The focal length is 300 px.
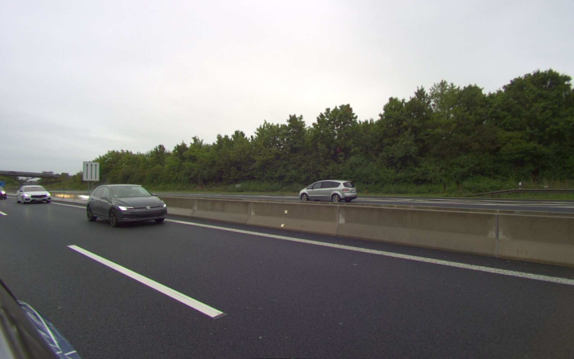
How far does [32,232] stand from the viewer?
9720 mm

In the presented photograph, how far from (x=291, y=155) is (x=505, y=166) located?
26596 mm

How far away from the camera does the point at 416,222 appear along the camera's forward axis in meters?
6.66

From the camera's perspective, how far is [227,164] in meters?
52.3

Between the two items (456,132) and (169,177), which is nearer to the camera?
(456,132)

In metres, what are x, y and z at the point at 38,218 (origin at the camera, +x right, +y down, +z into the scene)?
(-11.24, 1.79, 13.75)

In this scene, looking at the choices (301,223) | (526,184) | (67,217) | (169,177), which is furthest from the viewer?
(169,177)

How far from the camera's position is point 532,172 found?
29.4m

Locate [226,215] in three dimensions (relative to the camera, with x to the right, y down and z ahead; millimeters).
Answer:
(-2082, 1355, 11121)

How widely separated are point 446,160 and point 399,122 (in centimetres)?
698

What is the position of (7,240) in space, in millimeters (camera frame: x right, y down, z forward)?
(-7595, 1659, 8241)

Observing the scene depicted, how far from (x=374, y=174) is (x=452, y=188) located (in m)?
8.67

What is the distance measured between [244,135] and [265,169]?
12580 millimetres

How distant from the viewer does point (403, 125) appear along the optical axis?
1419 inches

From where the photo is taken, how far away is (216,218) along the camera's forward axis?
1136cm

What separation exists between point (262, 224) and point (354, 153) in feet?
110

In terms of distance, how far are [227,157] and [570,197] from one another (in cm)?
4310

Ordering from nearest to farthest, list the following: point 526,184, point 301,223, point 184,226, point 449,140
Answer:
point 301,223
point 184,226
point 526,184
point 449,140

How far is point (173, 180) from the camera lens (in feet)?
202

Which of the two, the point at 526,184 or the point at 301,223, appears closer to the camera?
the point at 301,223

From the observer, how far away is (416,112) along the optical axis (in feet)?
126

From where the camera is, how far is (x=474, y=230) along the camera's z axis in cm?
592

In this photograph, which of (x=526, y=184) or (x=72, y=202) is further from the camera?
(x=526, y=184)
